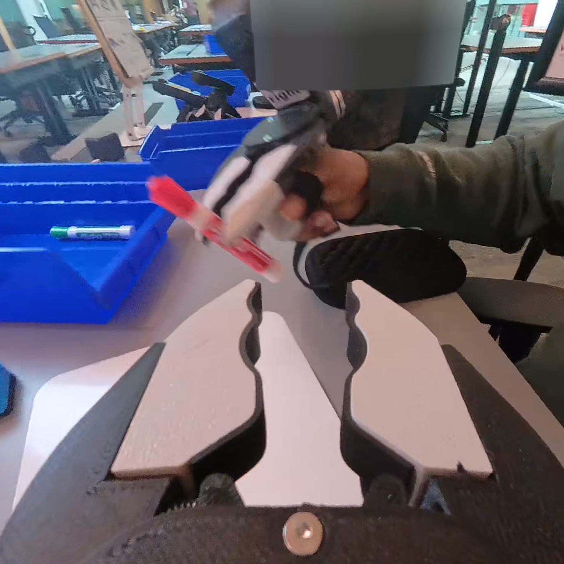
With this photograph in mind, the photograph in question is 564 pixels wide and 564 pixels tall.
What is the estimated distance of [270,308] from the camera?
1.203ft

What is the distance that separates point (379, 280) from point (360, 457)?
307mm

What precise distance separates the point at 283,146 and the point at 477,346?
0.830 feet

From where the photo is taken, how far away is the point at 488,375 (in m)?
0.275

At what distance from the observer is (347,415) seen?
0.070m

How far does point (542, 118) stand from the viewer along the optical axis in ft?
10.701

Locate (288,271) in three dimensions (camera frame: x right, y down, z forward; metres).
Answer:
(0.011, -0.013, 0.421)

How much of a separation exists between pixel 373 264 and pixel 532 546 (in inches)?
13.76

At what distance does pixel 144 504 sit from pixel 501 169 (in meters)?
0.426

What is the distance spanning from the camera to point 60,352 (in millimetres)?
340

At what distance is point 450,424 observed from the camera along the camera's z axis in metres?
0.067

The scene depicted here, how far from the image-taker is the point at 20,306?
359mm

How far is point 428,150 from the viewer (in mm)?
344

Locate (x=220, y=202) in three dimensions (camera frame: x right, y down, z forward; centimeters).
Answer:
(-4.5, -6.0, 26.5)

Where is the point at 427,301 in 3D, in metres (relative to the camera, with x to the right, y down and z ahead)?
(0.165, 0.022, 0.358)

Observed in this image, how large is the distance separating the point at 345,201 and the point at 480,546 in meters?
0.307

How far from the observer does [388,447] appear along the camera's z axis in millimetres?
63

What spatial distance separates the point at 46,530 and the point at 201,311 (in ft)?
0.212
